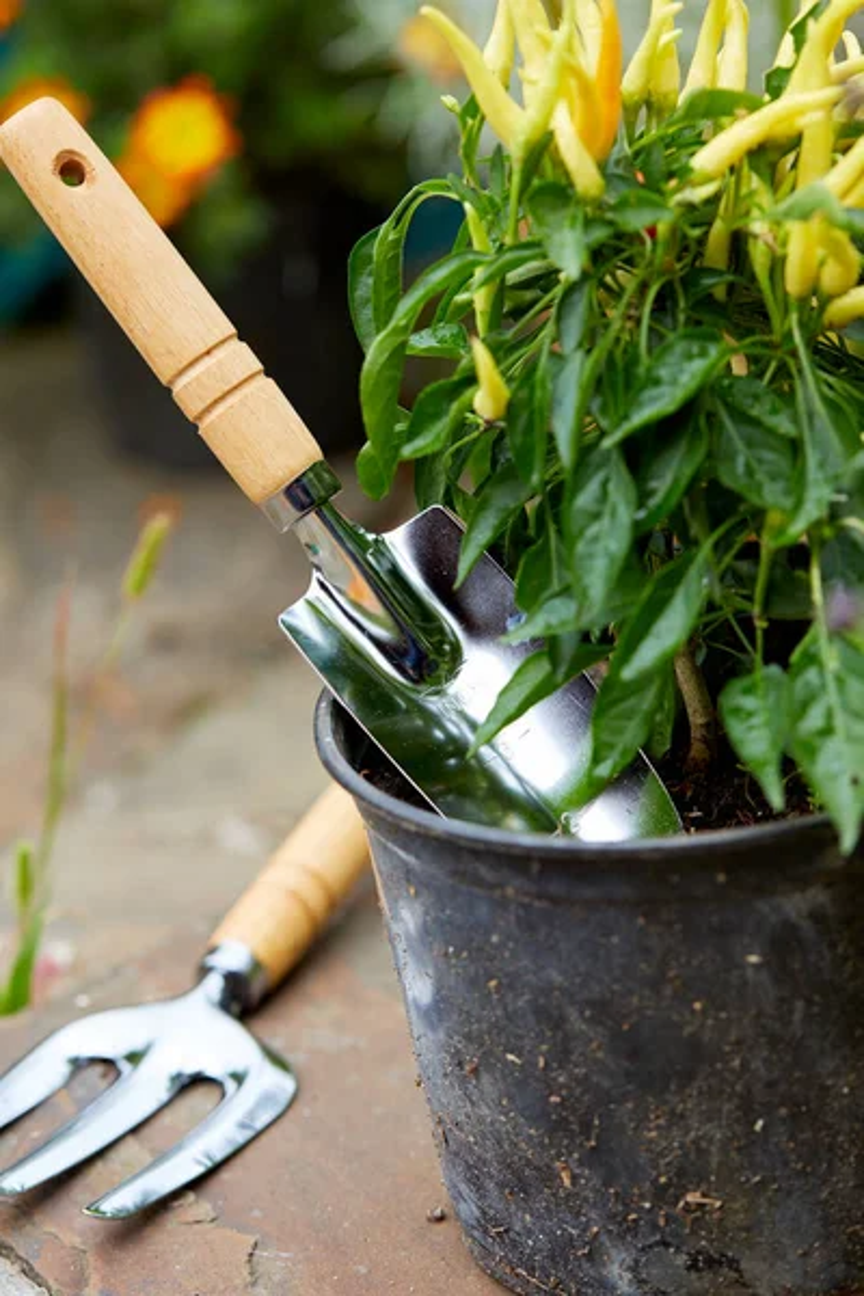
Question: Confirm or deny: the wooden fork handle at pixel [299, 886] is wider than 1.8 centimetres.
Answer: Yes

Question: Next: the wooden fork handle at pixel [299, 886] or the trowel metal blade, which is closer to the camera?
Answer: The trowel metal blade

Question: Tell me the distance from the viewpoint to the fork metal tine at pixel [206, 1141]. Answer in cm.
Answer: Roughly 79.8 centimetres

Question: How far from the fork metal tine at pixel [206, 1141] is the green leaf at pixel [394, 361]? Answer in cm.
Answer: Roughly 28.0 centimetres

Question: From end to end, how long is the green leaf at pixel [394, 361]? Answer in cm.
Answer: Roughly 6.5 centimetres

Question: Using depth, how far is the trowel metal blade at pixel [465, 703] from the wooden fork handle at pixel [299, 886]? Answer in cm.
Answer: Roughly 20.1 centimetres

